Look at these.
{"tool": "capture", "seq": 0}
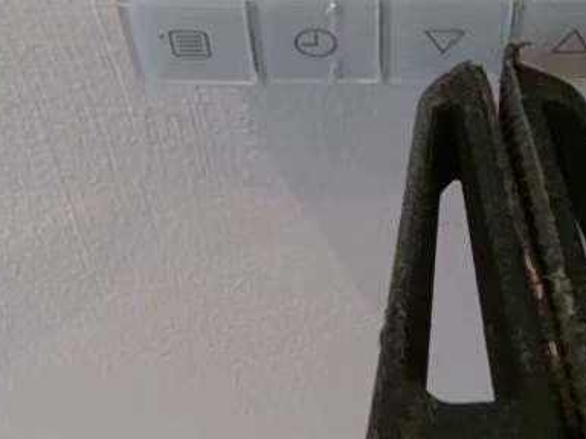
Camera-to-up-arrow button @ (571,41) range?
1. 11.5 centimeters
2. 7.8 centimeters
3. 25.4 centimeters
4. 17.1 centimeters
1.
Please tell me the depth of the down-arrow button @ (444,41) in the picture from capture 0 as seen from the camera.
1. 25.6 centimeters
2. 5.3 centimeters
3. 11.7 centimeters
3.
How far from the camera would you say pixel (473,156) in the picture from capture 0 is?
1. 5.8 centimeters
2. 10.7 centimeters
2.
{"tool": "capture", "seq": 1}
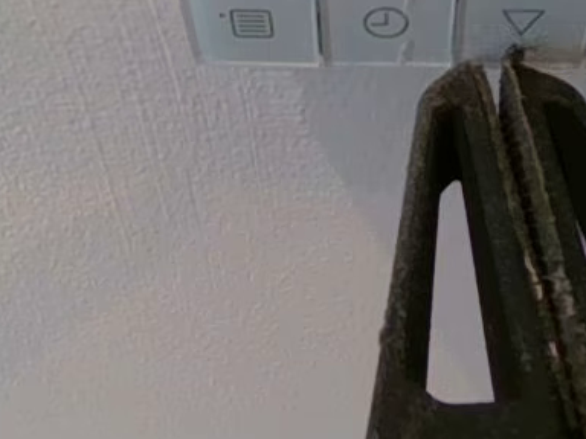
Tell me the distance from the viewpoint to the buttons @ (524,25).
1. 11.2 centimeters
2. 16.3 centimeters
1.
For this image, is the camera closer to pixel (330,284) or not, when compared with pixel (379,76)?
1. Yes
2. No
2.
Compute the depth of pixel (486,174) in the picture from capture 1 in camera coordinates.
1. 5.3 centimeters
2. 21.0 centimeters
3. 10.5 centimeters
3.
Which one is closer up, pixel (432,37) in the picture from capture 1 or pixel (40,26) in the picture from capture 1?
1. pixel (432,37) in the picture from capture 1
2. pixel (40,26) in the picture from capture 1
1.
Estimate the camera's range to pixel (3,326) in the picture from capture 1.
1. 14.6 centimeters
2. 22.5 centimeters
2.
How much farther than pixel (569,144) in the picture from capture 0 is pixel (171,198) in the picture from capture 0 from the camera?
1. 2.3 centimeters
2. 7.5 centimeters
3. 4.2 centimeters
2.
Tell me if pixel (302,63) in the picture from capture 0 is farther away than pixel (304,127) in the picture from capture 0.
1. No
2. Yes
1.
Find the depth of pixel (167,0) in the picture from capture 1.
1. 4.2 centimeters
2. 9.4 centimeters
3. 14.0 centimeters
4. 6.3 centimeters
3.
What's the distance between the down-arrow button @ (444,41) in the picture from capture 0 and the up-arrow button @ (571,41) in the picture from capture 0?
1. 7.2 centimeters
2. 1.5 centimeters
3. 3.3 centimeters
2.
